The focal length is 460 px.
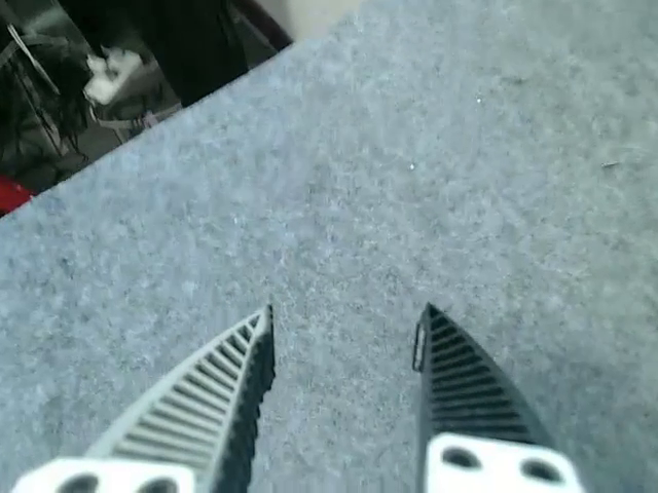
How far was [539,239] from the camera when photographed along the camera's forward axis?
24.8 cm

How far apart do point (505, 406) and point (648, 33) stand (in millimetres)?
310

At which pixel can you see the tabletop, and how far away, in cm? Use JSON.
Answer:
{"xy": [411, 154], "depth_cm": 27.5}

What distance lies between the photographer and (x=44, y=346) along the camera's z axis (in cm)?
25.8

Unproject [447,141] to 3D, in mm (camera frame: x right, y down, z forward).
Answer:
(71, -64, 276)

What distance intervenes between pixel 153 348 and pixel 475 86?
0.244m

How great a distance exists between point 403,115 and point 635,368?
0.183 m

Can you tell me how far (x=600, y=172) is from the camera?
25.9 cm

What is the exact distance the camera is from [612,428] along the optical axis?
0.694 feet

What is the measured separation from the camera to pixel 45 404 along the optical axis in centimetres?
24.6

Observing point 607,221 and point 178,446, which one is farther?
point 607,221

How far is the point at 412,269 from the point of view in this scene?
25.0cm

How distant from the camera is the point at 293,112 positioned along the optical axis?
29.7 cm

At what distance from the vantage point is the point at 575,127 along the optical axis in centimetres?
27.0

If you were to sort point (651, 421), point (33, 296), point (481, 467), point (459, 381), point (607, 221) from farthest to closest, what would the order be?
point (33, 296) > point (607, 221) > point (651, 421) > point (459, 381) > point (481, 467)

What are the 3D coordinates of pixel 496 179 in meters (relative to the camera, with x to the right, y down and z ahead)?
(0.095, -0.039, 0.263)

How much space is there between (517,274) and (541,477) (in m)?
0.183

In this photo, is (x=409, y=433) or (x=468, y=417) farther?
(x=409, y=433)
